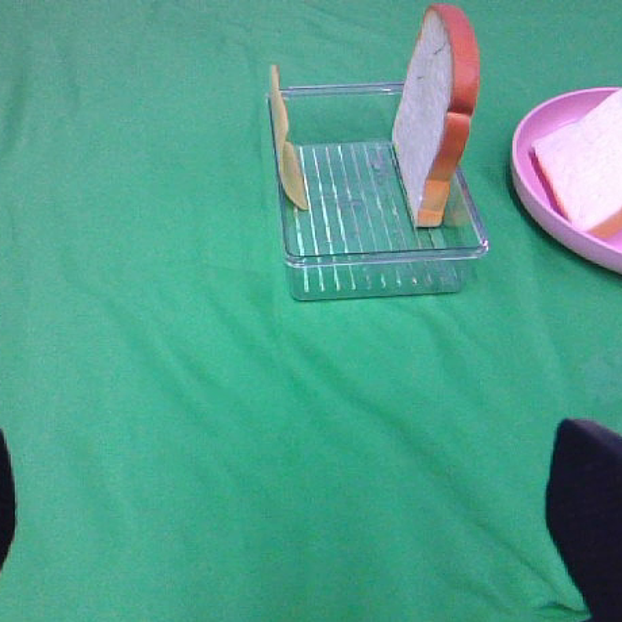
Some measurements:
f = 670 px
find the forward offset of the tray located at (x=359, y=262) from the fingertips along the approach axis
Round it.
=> 0.31 m
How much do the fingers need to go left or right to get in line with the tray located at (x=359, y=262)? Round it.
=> 0.06 m right
